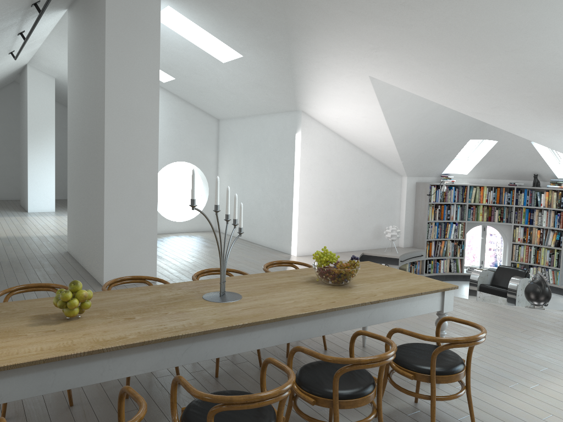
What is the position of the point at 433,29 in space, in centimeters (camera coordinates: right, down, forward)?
(152, -166, 487)

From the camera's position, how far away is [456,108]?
20.7 feet

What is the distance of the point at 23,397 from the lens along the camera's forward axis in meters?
2.20

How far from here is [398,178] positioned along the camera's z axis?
10052 millimetres

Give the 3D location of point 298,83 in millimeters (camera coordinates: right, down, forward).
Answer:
(266, -1739, 7484)

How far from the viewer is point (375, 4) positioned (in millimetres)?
4833

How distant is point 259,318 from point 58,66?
1177 centimetres

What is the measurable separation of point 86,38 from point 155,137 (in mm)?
1915

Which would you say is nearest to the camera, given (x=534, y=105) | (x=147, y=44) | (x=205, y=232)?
(x=534, y=105)

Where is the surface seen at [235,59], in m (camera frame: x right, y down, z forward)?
(-0.71, -2.12, 7.52)

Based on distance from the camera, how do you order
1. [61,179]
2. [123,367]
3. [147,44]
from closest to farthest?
1. [123,367]
2. [147,44]
3. [61,179]

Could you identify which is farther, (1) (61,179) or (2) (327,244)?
(1) (61,179)

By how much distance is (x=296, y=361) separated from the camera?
4.20m

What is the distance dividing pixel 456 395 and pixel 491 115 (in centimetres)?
413

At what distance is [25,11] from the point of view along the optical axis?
6.36m

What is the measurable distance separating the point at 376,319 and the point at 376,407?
69 centimetres

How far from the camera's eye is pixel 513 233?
32.8 ft

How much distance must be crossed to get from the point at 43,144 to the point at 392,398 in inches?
516

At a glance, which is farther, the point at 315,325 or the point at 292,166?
the point at 292,166

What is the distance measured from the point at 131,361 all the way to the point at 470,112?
5.32 metres

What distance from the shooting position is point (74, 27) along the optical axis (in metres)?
7.77

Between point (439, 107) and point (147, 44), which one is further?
point (439, 107)

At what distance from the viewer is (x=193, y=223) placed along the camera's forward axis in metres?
11.3
